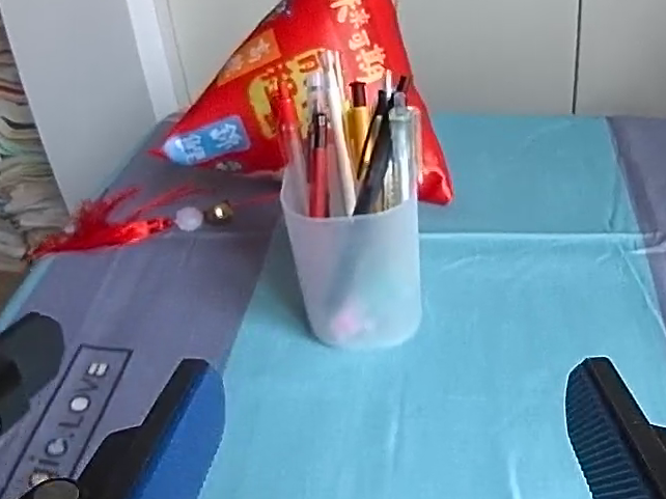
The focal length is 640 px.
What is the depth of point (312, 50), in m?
0.41
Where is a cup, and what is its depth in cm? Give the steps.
Pixel: (354, 267)
Opposite edges: (296, 270), (419, 266)
Size in the image = sqrt((419 - 296)^2 + (270 - 266)^2) = 123 px
True size ≈ 6.3 cm
Depth = focal length * true size / size in the image = 640 * 6.3 / 123 = 32.8 cm
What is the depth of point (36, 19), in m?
0.74
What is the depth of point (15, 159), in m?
1.02
